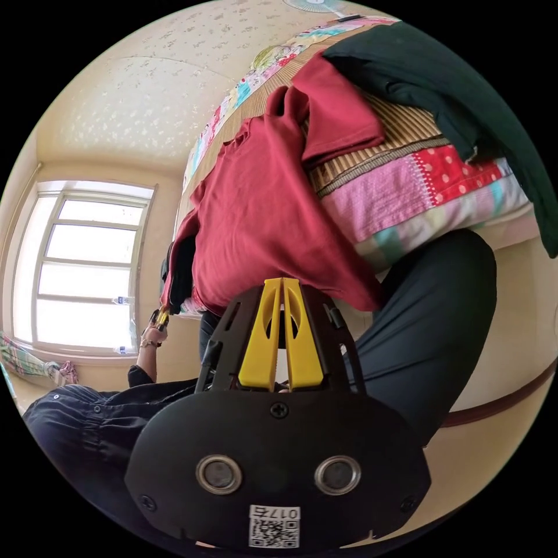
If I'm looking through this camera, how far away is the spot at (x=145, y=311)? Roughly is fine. 125 cm
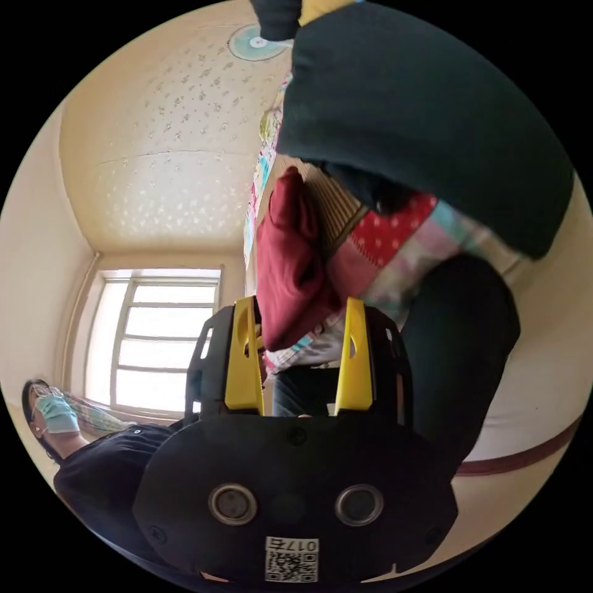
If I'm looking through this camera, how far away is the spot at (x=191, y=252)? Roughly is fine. 228 cm
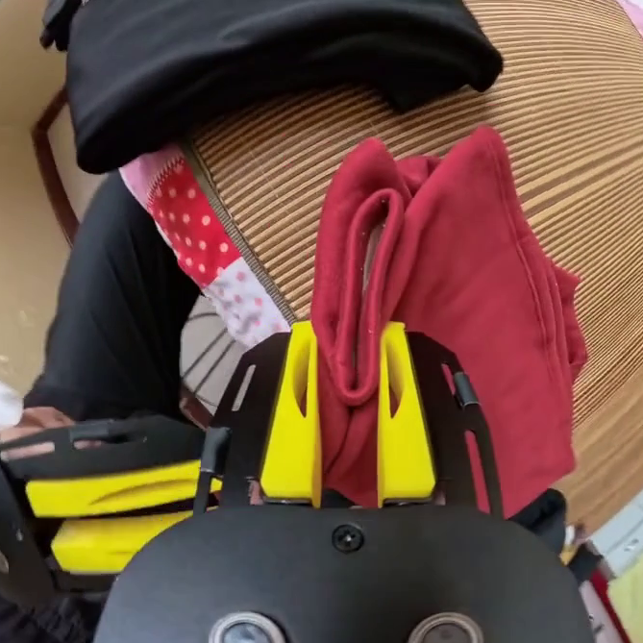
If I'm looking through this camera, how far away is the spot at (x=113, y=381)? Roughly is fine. 27 cm
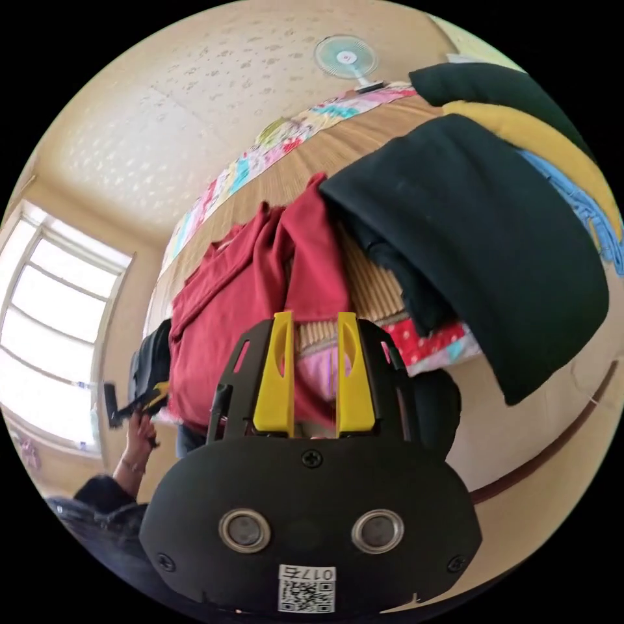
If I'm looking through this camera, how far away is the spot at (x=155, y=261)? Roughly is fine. 155 cm
